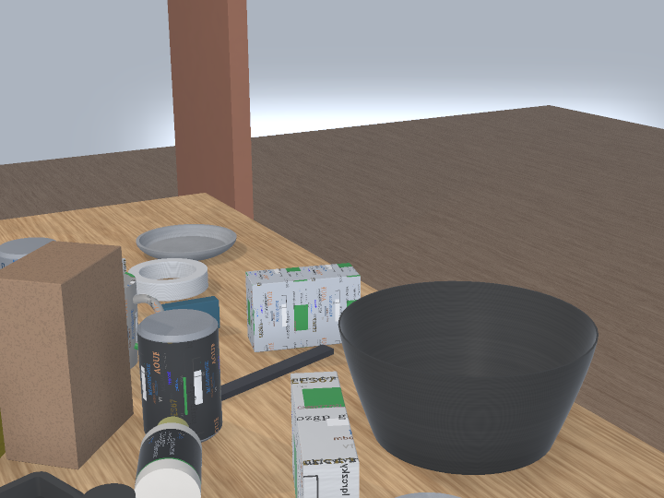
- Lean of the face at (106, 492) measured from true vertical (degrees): 90
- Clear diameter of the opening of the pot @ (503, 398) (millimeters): 232
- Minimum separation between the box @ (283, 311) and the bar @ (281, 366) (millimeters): 12
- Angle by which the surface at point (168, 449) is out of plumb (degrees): 88
